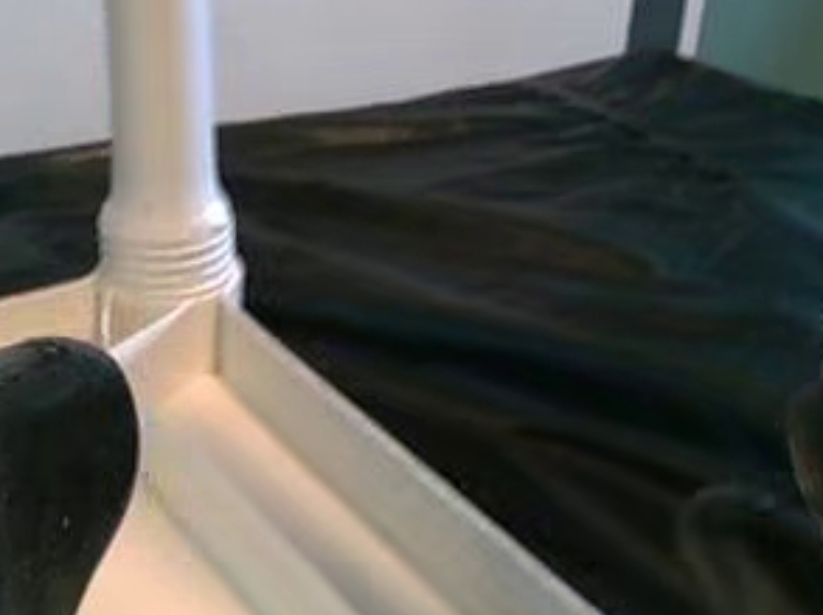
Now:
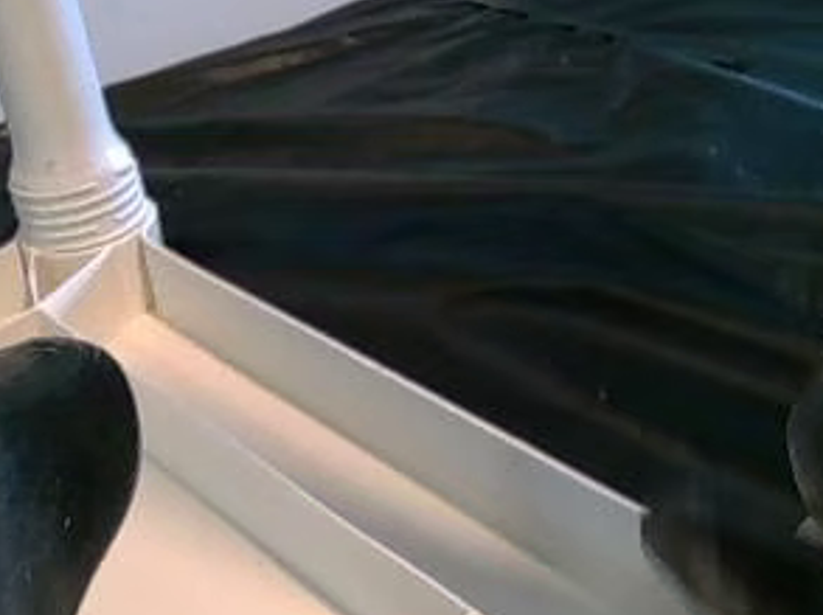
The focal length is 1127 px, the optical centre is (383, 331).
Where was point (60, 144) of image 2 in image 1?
[162, 188]
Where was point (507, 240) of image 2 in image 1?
[595, 371]
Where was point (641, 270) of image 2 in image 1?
[732, 433]
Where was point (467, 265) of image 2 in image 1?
[550, 390]
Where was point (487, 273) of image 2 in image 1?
[569, 404]
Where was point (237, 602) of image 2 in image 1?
out of view
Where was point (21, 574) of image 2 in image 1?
on the gripper
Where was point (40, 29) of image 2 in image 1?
[170, 73]
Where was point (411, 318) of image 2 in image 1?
[484, 436]
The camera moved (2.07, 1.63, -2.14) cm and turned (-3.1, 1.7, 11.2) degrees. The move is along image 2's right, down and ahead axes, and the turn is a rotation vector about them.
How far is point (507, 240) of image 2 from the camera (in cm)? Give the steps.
Match in image 1: (595, 371)
Lens distortion: small
Without the rotation = (595, 371) rotated by (3.1, -1.7, -11.2) degrees = (559, 272)
Disparity in x = 559 - 507 = 52 px
Pixels from centre = 559 - 383 = 176 px
Depth = (focal length · move right - pixels from centre · move ahead) / disparity = (1127 · 2.07 - 176 · (-2.14)) / 52 = (2332.89 - (-376.64)) / 52 = 2709.53 / 52 = 52.1 cm
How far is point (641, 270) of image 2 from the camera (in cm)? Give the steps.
Match in image 1: (732, 433)
Lens distortion: small
Without the rotation = (732, 433) rotated by (3.1, -1.7, -11.2) degrees = (702, 306)
Disparity in x = 702 - 641 = 61 px
Pixels from centre = 702 - 383 = 319 px
Depth = (focal length · move right - pixels from centre · move ahead) / disparity = (1127 · 2.07 - 319 · (-2.14)) / 61 = (2332.89 - (-682.66)) / 61 = 3015.55 / 61 = 49.4 cm
